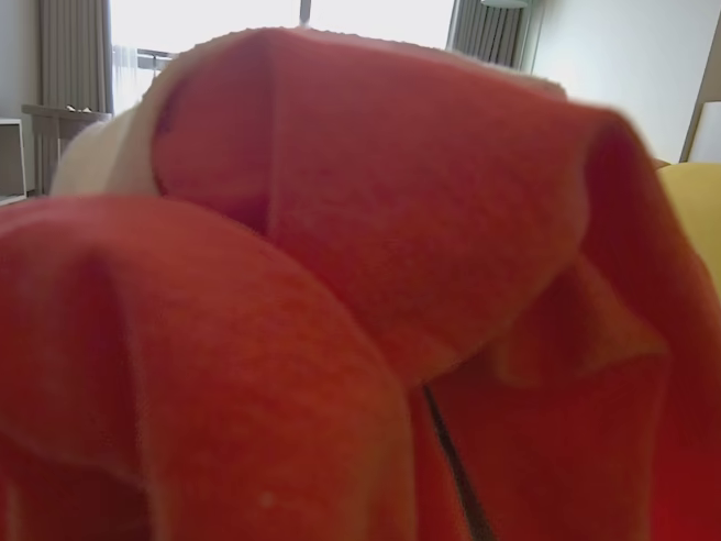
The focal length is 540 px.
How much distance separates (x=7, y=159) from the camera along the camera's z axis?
230.9cm

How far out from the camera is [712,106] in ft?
5.920

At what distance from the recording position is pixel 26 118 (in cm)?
282.0

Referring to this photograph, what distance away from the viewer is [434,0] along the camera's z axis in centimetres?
352.2

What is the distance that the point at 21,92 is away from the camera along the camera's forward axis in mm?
2908

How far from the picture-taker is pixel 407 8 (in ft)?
11.543

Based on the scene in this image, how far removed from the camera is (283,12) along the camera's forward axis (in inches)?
133.23

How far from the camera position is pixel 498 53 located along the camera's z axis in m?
3.432
